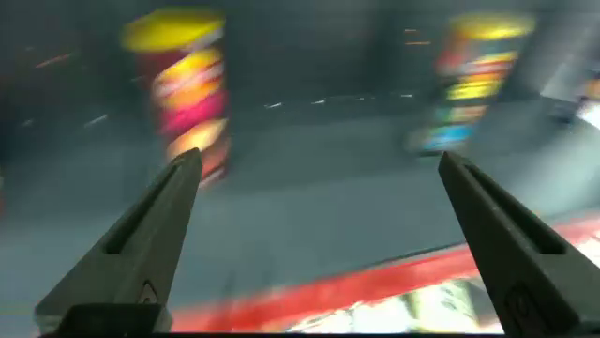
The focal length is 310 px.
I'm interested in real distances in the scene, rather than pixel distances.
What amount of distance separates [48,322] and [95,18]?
43.6cm

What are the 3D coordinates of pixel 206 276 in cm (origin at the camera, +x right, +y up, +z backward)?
(-9.6, -10.5, -32.0)

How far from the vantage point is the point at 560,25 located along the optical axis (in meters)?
0.568

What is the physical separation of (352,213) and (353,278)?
0.297 feet

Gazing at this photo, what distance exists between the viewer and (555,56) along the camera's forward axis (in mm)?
616

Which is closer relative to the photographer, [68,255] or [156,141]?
[68,255]

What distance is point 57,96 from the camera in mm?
426

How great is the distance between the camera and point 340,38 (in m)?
0.468

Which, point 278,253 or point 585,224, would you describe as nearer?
point 278,253

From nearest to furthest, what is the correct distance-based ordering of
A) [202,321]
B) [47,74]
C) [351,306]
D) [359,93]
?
1. [202,321]
2. [351,306]
3. [47,74]
4. [359,93]

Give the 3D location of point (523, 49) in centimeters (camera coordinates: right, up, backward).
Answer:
(42.6, 24.0, -58.0)

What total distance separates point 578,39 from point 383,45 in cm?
42.9

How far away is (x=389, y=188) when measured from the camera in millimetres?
437

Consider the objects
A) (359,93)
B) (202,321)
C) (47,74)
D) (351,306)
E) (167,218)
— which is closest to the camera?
(167,218)

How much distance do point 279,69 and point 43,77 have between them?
320mm

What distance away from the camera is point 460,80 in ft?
1.357

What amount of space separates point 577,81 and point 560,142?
18.1 centimetres

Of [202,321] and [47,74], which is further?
[47,74]

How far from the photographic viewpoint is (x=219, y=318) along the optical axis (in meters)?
0.294

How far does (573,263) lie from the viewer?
75mm

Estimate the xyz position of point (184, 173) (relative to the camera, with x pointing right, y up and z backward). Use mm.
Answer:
(-41, 1, -109)

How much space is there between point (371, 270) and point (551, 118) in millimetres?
567

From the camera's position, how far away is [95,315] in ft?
0.200
